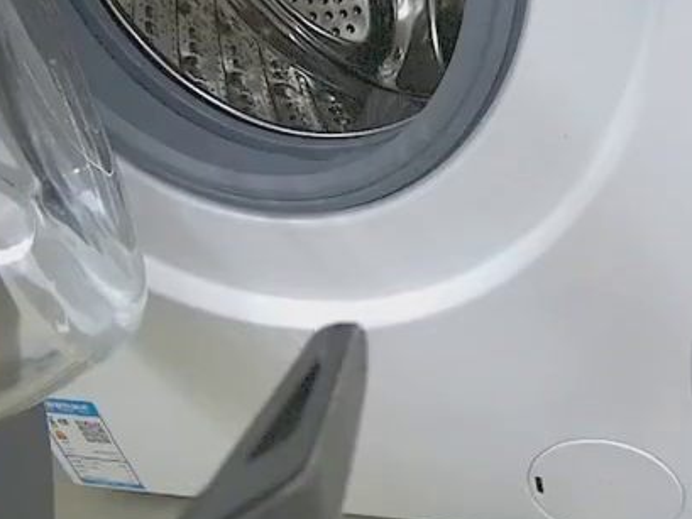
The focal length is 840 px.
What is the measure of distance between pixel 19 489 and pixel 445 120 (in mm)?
283

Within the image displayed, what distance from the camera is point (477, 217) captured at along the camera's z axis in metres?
0.499

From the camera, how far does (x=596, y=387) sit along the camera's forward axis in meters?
0.521

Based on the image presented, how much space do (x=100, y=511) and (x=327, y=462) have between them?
800 millimetres

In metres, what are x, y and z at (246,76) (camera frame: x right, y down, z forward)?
(-0.090, -0.173, 0.830)

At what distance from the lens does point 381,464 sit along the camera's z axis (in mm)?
640

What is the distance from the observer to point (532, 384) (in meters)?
0.540

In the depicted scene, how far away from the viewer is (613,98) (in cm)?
42.5

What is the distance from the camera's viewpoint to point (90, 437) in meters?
0.764

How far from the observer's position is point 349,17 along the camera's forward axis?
882mm

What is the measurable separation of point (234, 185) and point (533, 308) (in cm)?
21.0

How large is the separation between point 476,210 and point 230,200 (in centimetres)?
17.0

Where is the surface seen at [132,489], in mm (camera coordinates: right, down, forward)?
(-189, 209, 792)

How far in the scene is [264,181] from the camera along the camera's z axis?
555 mm

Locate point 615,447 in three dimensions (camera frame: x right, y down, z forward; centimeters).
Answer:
(18.4, 13.0, 54.5)

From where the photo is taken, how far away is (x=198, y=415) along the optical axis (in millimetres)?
691
